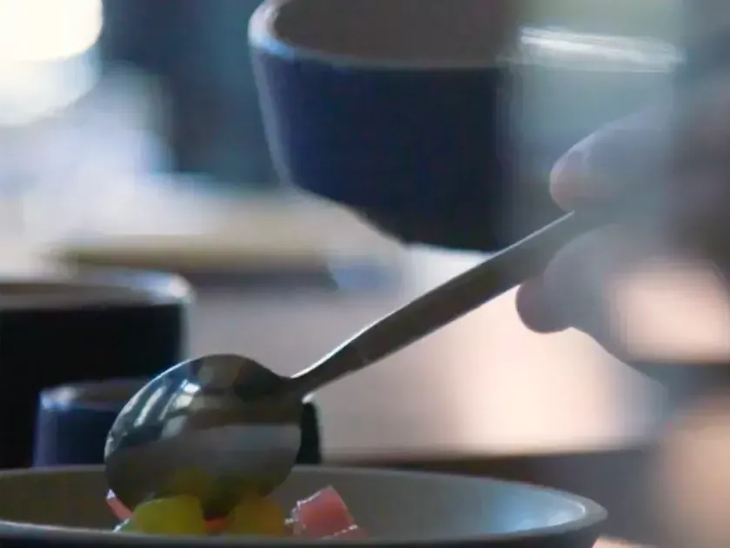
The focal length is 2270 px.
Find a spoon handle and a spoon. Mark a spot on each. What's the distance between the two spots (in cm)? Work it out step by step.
Spoon handle: pixel (445, 304), depth ≈ 49.9 cm
Spoon: pixel (261, 409), depth ≈ 47.4 cm
Offset in the image plane ≈ 4.4 cm
Depth offset = 49.9 - 47.4 = 2.5 cm
Distance = √(offset in the image plane² + depth offset²) = √(4.4² + 2.5²) = 5.1 cm
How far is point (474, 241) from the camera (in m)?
0.587
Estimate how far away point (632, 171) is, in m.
0.555
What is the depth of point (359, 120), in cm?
54.0
